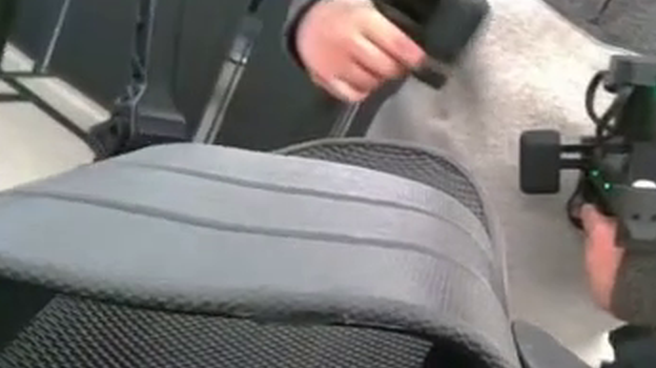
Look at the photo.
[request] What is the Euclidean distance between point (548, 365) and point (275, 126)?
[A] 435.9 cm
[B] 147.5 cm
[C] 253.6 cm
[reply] [C]
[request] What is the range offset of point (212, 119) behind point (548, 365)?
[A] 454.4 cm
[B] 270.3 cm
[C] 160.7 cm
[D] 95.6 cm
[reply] [B]
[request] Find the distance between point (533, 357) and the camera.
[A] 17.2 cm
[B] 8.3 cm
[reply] [B]
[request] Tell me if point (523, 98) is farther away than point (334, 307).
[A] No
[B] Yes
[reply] [B]
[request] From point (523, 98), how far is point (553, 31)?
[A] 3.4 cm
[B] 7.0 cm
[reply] [B]
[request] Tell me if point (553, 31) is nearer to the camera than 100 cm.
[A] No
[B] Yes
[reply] [B]
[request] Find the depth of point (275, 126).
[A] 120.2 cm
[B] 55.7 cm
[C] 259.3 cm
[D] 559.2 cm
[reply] [C]
